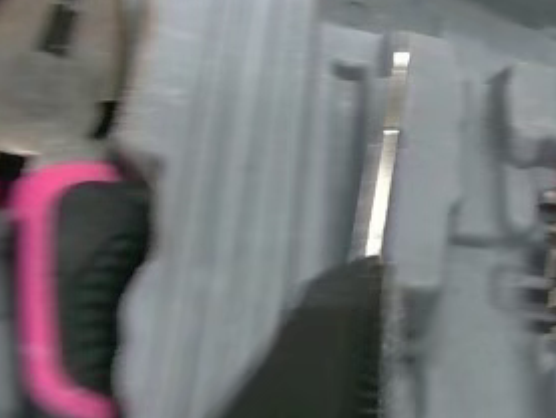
Find out if the spot at pixel (470, 230) is farther than 0.062 m from the camera Yes.
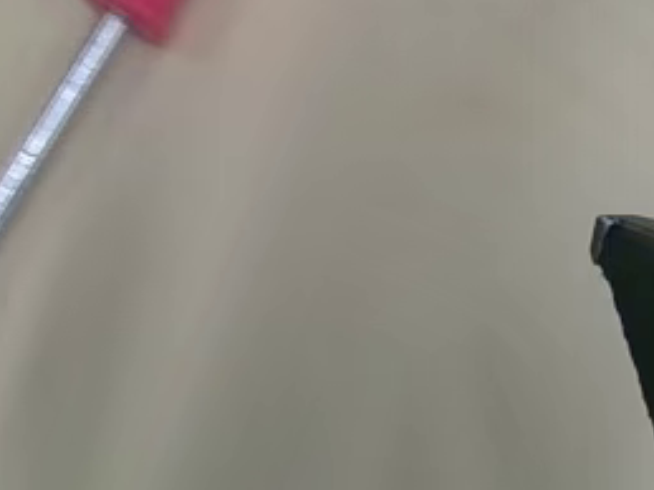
Find out if the spot at pixel (279, 458) is farther than 0.07 m from the camera Yes.
